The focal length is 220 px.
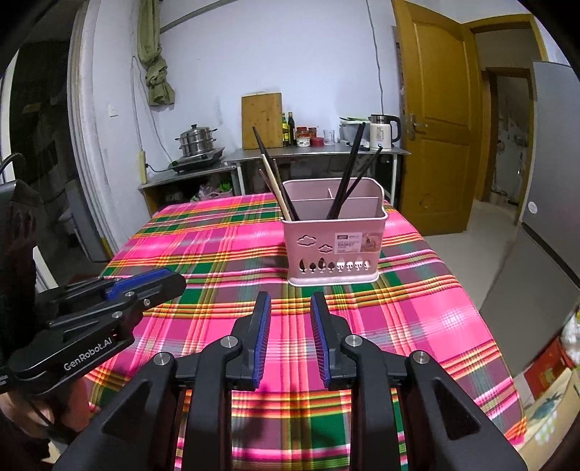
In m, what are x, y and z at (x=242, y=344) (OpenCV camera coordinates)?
(-0.018, 0.038, 0.078)

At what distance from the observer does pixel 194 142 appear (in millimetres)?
1308

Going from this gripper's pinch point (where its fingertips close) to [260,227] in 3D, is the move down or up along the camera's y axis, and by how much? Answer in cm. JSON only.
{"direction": "up", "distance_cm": 7.3}

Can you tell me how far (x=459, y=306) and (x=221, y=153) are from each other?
1.70m

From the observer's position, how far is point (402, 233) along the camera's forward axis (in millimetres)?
439

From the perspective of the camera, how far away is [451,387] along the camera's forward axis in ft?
0.16

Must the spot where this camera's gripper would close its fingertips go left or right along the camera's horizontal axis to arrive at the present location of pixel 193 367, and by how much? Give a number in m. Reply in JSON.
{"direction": "left", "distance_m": 0.035}

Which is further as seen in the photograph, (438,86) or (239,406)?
(438,86)

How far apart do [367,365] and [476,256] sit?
2.00 m

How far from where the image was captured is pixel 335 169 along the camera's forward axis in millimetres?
1649

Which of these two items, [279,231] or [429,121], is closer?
[279,231]

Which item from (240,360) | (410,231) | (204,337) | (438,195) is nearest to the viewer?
(240,360)

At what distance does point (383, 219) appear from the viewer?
27.9 centimetres

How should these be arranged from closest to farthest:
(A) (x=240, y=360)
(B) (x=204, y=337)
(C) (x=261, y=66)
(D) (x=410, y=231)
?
(A) (x=240, y=360) < (B) (x=204, y=337) < (D) (x=410, y=231) < (C) (x=261, y=66)

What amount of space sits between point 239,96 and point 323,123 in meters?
0.70

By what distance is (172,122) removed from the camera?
58.46 inches

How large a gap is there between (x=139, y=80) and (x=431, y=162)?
2262 mm

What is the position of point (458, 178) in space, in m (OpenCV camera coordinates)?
(1.388, -0.534, 1.381)

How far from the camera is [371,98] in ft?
4.62

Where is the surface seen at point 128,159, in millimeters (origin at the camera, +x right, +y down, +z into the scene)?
(-1067, -560, 1126)

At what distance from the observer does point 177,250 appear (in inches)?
18.29

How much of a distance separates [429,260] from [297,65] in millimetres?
1690

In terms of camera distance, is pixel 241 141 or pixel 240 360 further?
pixel 241 141

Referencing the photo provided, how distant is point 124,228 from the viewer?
117.3cm

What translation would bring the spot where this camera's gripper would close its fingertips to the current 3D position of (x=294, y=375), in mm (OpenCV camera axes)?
(5, 110, 89)

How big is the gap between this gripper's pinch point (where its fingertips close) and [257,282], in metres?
0.23

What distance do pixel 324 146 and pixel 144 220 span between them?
4.592ft
